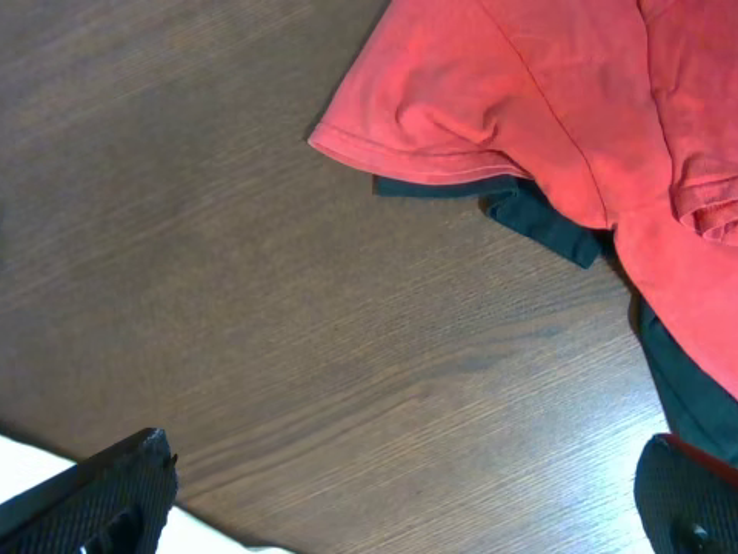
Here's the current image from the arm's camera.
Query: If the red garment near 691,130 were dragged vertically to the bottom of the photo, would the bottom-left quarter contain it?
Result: no
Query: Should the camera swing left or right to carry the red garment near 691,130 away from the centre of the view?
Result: left
